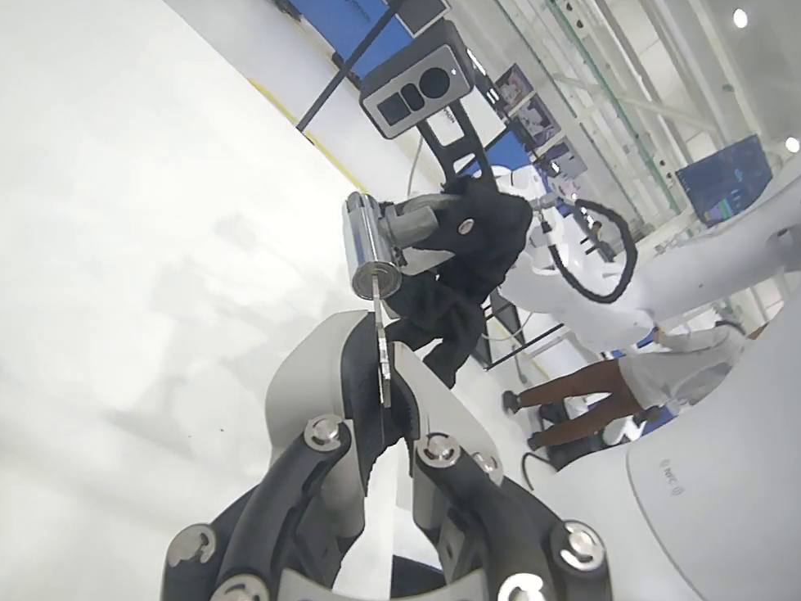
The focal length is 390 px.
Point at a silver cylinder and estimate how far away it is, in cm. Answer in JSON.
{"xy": [371, 253], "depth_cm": 13.4}
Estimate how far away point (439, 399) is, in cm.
11.0
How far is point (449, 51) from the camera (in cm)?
20.6
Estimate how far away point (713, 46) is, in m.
3.393
